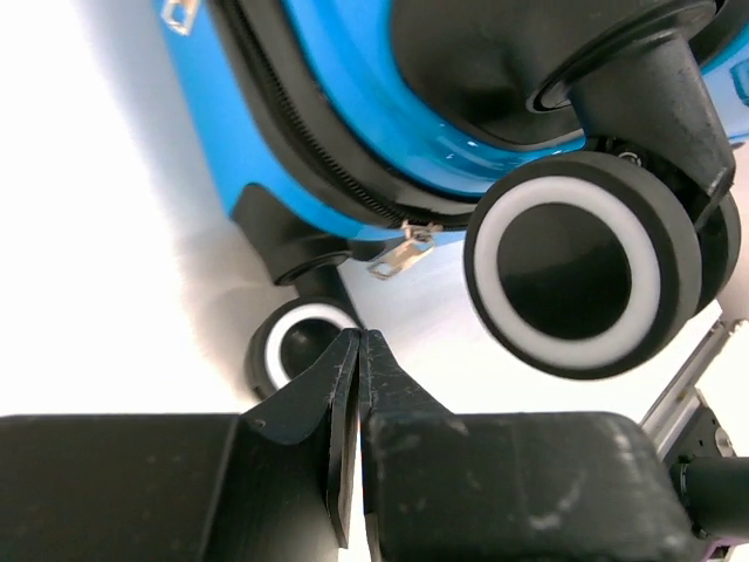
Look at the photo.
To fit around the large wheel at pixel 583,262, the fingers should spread 5.2 cm.
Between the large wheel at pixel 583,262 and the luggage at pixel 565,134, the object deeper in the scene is the luggage.
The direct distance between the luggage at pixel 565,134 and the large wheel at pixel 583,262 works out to 5.3 cm.
